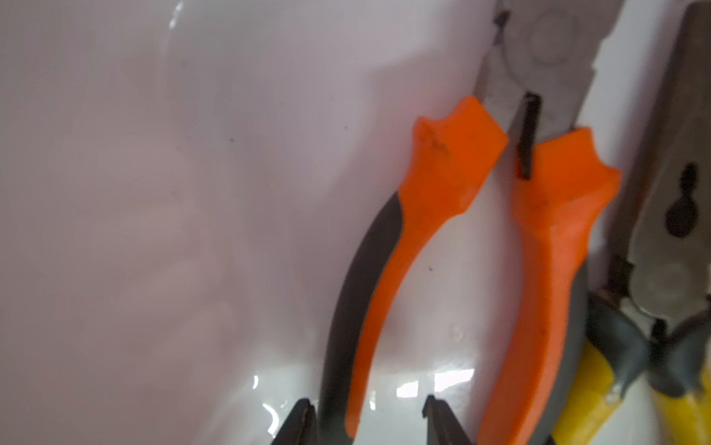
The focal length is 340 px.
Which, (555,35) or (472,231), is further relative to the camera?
(472,231)

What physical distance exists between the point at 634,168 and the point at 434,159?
0.179ft

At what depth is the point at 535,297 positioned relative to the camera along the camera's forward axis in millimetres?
85

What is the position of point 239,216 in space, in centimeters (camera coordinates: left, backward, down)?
(3.2, -9.9, -0.2)

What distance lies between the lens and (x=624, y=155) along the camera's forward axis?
0.08 m

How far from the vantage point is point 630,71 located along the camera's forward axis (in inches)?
2.96

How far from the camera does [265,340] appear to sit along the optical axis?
111 millimetres

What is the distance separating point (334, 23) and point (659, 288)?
10.5cm

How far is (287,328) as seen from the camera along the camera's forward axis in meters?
0.11

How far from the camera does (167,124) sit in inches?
3.66

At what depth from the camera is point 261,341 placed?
0.11 meters

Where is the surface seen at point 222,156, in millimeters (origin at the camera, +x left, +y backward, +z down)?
(35, -93, -17)

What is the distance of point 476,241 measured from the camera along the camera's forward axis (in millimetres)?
93

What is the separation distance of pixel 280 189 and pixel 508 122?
0.06m

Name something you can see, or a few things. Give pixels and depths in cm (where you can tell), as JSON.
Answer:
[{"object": "orange-and-black-handled combination pliers", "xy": [550, 231], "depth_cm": 7.6}, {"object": "shallow white plastic storage box", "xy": [120, 169]}, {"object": "yellow-and-black-handled long-nose pliers", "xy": [675, 222], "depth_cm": 8.1}]

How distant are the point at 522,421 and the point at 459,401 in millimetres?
22

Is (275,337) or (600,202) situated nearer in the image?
(600,202)
